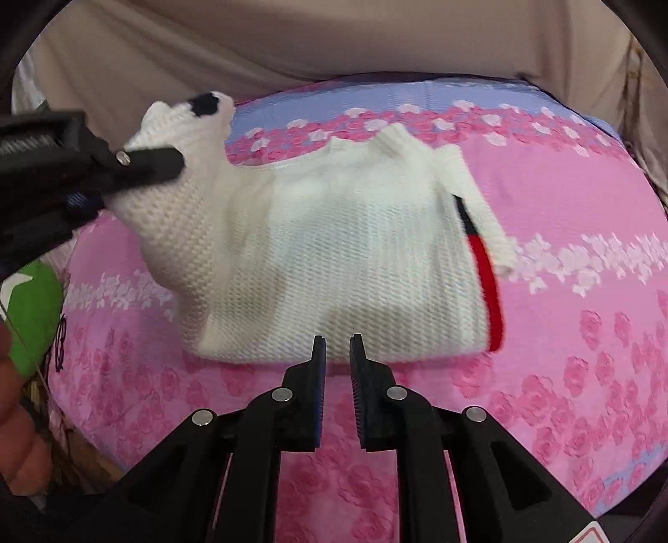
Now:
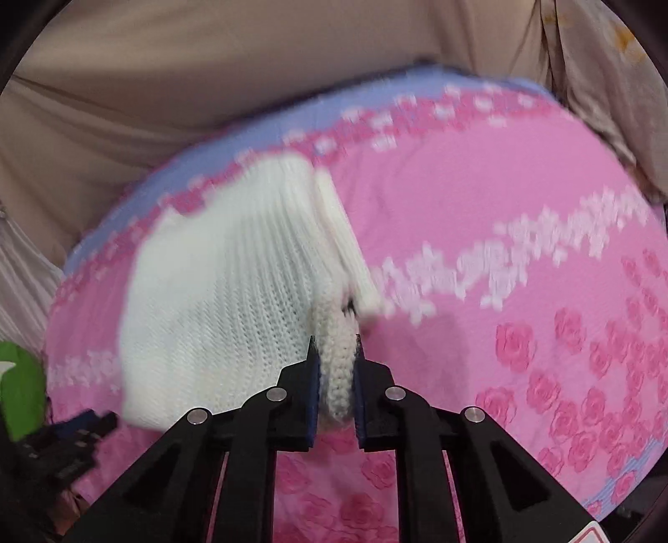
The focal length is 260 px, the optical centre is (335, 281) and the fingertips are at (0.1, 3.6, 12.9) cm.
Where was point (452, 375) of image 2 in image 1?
[553, 339]
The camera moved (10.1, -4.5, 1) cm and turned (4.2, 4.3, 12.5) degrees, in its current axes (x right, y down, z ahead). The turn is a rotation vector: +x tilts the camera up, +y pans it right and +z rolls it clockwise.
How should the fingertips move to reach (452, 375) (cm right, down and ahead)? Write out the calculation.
In image 1: (553, 339)
Lens distortion: too large to triangulate
Depth: about 16.2 cm
Right of the camera: about 8.3 cm
Down from the camera: about 6.6 cm
Offset = (right, down, depth) - fingertips = (8.3, 6.6, 16.2) - (0.1, 3.6, 12.9) = (8.2, 3.0, 3.3) cm
Is that point where the fingertips would close? no
